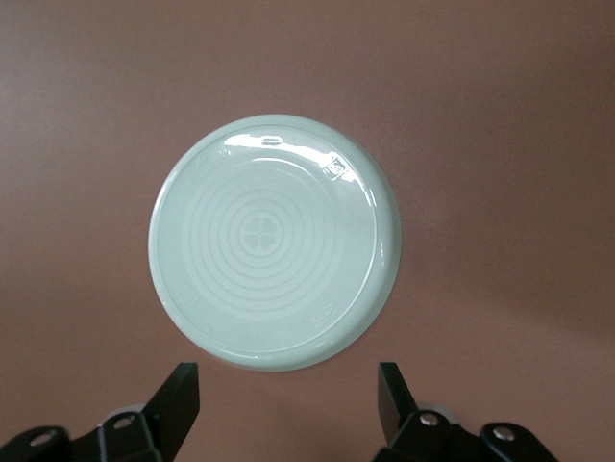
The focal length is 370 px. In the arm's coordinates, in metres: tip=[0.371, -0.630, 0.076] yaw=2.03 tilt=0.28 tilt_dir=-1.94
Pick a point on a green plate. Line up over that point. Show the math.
Green plate: pixel (275, 243)
Going straight down, the gripper lands at: (315, 348)
Offset right in the image ≈ -0.025 m
Offset up in the image ≈ 0.066 m
Image right, in the arm's axes = (cos(yaw), sin(yaw)) = (cos(2.03), sin(2.03)) = (-0.443, 0.896)
Image up, in the arm's axes = (-sin(yaw), cos(yaw)) = (-0.896, -0.443)
Move = offset right × image right + offset up × image up = -0.025 × (-0.443, 0.896) + 0.066 × (-0.896, -0.443) = (-0.048, -0.052) m
Goal = tip + move = (0.371, -0.630) + (-0.048, -0.052) = (0.323, -0.682) m
Distance to move = √((-0.048)² + (-0.052)²) = 0.071 m
Lined up before moving (within 0.02 m)? 0.071 ≥ 0.02, so no
